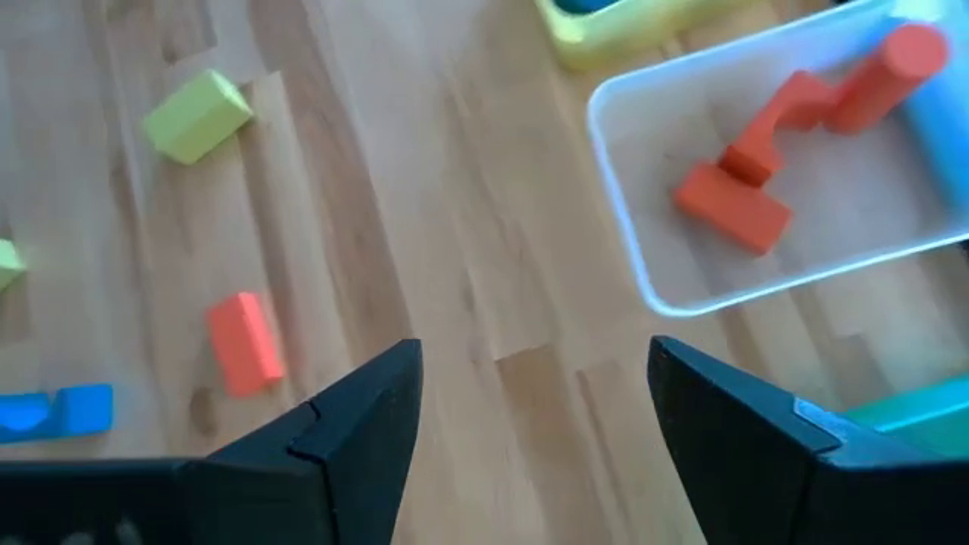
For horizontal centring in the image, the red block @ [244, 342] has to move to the right.
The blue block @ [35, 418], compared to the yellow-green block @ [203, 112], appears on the left side in the image.
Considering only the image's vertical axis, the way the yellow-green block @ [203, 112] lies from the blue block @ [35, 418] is up.
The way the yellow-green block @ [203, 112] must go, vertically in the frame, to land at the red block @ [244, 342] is down.
